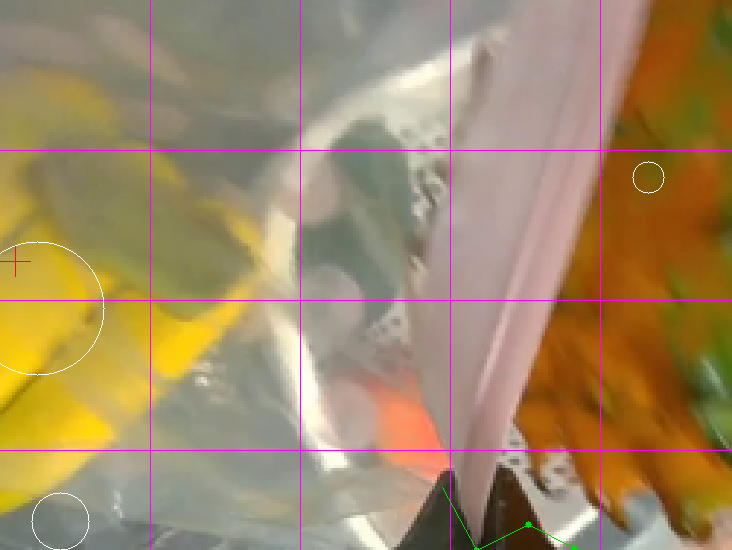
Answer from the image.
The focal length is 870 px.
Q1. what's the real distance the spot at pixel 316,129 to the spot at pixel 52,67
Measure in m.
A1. around 0.107 metres

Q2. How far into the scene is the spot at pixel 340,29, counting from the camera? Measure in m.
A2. around 0.411 metres

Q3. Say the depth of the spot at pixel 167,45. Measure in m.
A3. around 0.384 metres

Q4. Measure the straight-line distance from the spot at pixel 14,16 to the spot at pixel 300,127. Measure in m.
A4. around 0.115 metres

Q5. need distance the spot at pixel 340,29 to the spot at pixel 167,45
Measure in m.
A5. around 0.077 metres

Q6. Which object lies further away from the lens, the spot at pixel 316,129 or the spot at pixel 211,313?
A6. the spot at pixel 316,129

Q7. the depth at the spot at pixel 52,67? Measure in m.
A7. around 0.363 metres

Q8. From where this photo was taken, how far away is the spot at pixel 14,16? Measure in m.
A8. around 0.358 metres

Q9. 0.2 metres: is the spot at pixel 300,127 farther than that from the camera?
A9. yes

